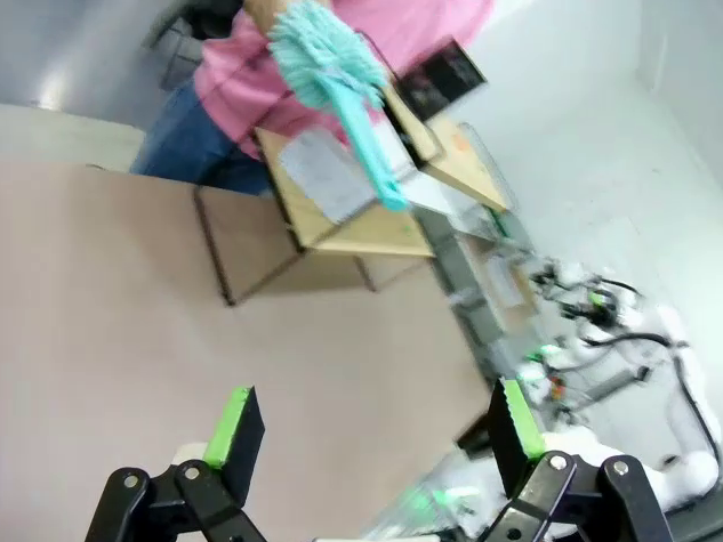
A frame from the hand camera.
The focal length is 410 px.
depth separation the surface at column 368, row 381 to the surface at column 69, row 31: 0.65m.
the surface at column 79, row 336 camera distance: 0.37m.
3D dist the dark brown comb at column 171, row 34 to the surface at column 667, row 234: No dark brown comb in view.
